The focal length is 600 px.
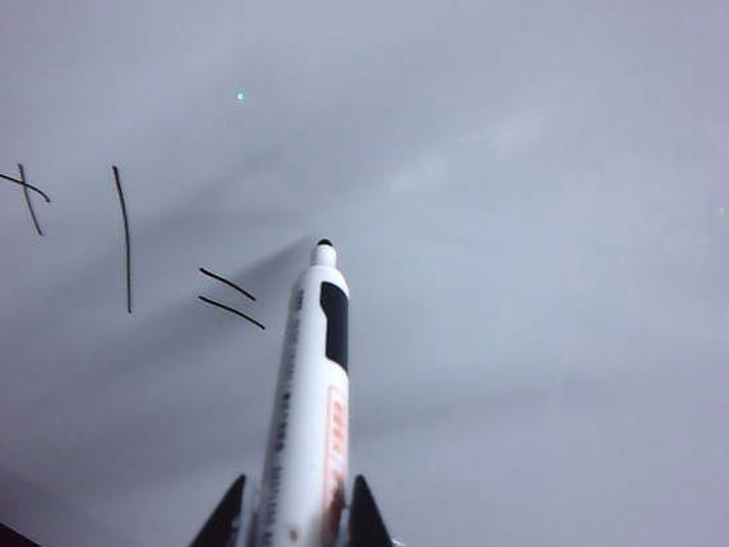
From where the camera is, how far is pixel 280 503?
97 mm

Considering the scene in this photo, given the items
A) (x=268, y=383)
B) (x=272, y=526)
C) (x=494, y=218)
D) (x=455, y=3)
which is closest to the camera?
(x=272, y=526)

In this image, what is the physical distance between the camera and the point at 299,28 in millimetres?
173

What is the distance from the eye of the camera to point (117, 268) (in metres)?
0.26

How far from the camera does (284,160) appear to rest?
0.648 feet

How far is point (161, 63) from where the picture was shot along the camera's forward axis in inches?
7.78

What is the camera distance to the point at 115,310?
27.3cm

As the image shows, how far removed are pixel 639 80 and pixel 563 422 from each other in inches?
4.45

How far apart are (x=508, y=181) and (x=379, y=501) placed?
0.525ft

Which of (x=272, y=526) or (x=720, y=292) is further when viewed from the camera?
(x=720, y=292)

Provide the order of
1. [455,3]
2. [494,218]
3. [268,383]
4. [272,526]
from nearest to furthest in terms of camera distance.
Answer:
1. [272,526]
2. [455,3]
3. [494,218]
4. [268,383]

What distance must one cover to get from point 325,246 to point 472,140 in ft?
0.17

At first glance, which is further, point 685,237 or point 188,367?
point 188,367

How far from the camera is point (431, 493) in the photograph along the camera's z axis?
249 millimetres

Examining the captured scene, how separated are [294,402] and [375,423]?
5.12 inches

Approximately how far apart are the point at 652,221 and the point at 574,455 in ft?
0.30

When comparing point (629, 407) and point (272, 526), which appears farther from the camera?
point (629, 407)

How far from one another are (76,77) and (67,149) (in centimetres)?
3.2

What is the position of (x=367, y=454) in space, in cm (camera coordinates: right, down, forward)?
(0.1, 7.5, 25.4)

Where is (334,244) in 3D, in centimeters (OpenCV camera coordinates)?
(-1.0, -1.0, 20.6)

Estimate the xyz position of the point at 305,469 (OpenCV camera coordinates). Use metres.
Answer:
(-0.010, 0.033, 0.104)

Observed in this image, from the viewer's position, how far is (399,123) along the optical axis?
176 mm

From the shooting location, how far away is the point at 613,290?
0.574 ft
